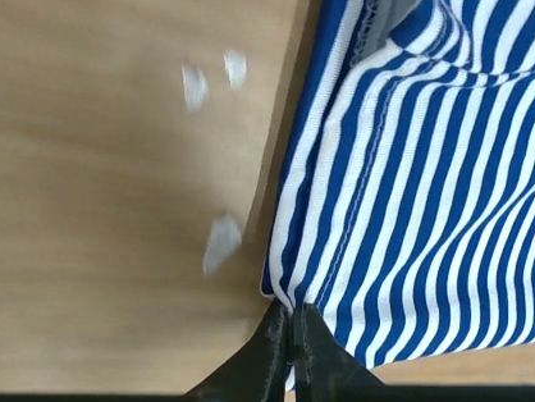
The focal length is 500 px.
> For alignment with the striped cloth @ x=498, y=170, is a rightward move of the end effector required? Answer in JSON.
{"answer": true}
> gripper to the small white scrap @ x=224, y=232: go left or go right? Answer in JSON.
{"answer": "left"}
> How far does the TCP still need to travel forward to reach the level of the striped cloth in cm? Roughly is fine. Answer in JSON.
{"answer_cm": 4}
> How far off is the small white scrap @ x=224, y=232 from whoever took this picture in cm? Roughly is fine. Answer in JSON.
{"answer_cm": 13}
